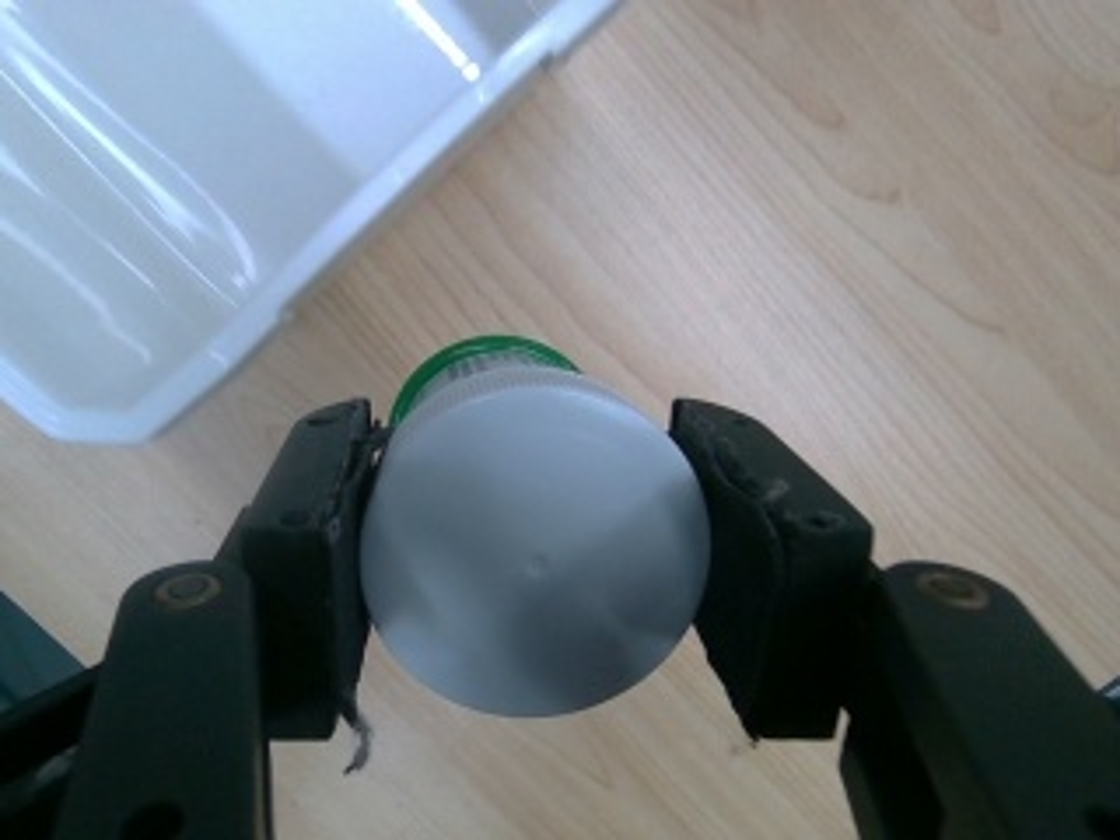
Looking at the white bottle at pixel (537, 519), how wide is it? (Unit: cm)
It measures about 3.9 cm.

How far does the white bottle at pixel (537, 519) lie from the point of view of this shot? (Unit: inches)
Depth: 3.3 in.

